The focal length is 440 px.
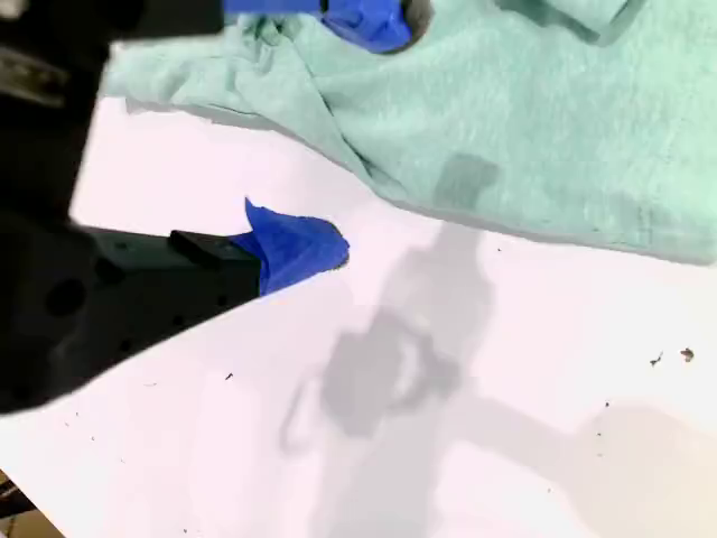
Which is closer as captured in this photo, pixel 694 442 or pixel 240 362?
pixel 694 442

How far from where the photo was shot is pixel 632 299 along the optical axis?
0.12 metres

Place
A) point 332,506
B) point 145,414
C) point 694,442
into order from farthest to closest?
1. point 145,414
2. point 332,506
3. point 694,442

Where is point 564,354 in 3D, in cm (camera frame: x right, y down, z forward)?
(6.1, 2.4, 13.2)

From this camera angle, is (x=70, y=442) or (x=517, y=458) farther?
(x=70, y=442)

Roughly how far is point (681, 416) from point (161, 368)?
0.747 ft

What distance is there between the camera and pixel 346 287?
175 mm

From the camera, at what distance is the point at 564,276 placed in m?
0.14

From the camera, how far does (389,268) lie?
0.17 meters

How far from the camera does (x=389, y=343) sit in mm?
163

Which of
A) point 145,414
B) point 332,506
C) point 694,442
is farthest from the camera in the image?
point 145,414

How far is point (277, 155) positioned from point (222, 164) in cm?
3.9

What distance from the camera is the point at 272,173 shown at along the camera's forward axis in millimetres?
204

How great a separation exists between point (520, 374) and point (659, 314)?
4.2 centimetres

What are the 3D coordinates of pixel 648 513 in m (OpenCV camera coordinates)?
(0.077, 0.065, 0.118)

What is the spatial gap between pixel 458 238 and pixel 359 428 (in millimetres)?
79

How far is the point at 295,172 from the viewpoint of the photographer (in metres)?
0.20

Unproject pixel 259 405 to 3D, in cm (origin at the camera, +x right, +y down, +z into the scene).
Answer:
(-4.5, 5.7, 19.2)

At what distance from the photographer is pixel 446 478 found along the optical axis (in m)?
0.15

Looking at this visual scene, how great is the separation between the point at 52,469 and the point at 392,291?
0.917 ft

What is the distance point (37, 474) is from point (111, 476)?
0.09 meters

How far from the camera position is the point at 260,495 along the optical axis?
0.613ft

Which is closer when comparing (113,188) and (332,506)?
(332,506)
